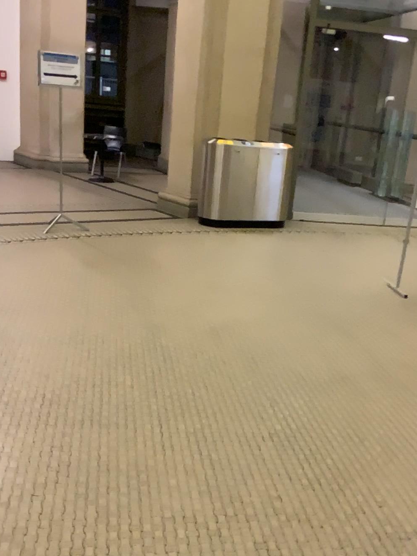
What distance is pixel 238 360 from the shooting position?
3.94 m

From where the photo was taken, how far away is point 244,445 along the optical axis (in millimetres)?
2973

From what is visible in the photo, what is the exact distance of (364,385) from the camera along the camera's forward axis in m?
3.72

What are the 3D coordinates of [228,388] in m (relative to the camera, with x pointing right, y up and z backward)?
(0.11, -0.60, -3.55)

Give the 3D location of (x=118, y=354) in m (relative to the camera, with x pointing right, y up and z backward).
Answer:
(-0.52, -0.45, -3.89)

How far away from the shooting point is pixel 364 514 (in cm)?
252

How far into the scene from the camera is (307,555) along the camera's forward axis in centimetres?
226

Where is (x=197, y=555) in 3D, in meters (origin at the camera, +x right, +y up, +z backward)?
(-0.04, -0.94, -2.21)

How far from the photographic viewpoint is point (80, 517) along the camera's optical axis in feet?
7.77

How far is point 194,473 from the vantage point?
271cm

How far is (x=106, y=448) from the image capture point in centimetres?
285

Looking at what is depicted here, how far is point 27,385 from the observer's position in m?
3.38
